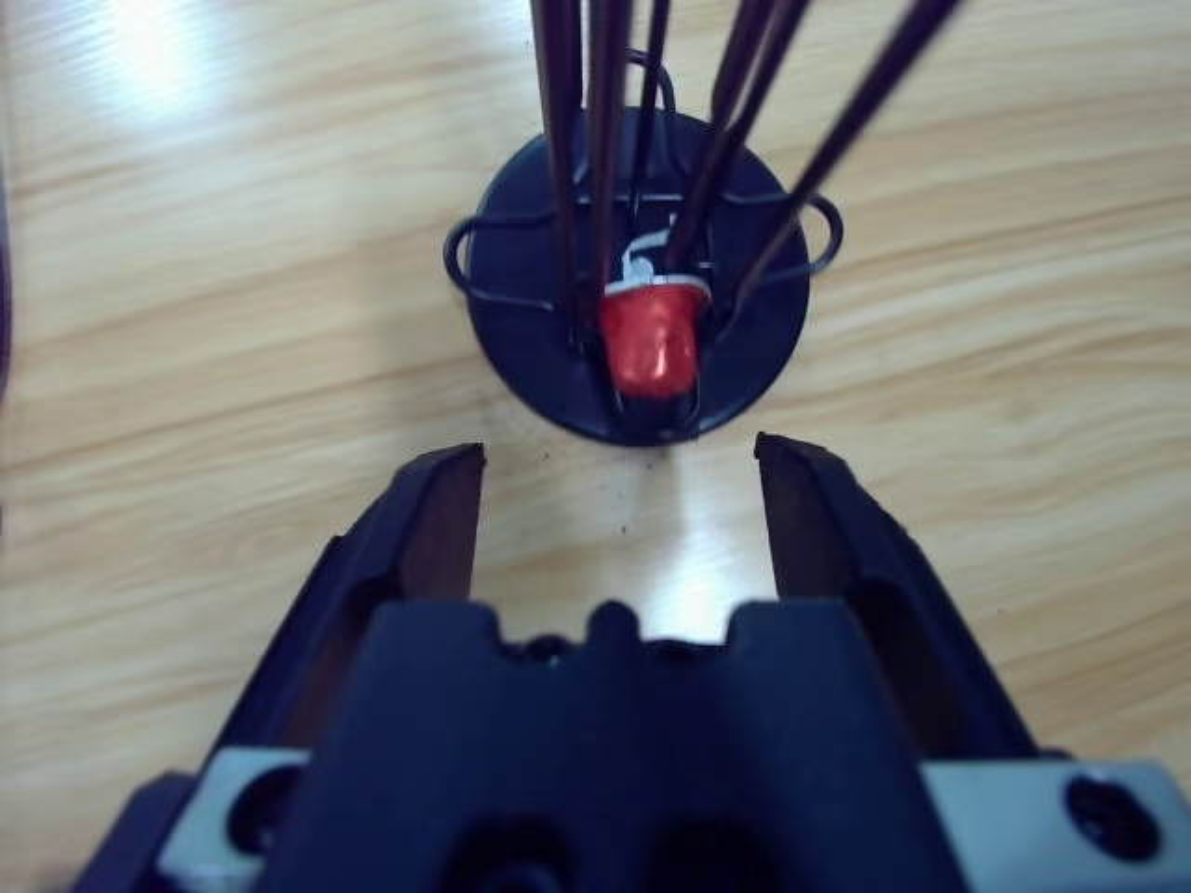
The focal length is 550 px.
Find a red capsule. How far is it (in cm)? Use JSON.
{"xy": [654, 339], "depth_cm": 14.2}
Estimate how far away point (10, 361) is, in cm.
17.1
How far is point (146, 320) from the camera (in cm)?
17.4
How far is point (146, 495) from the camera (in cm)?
17.1
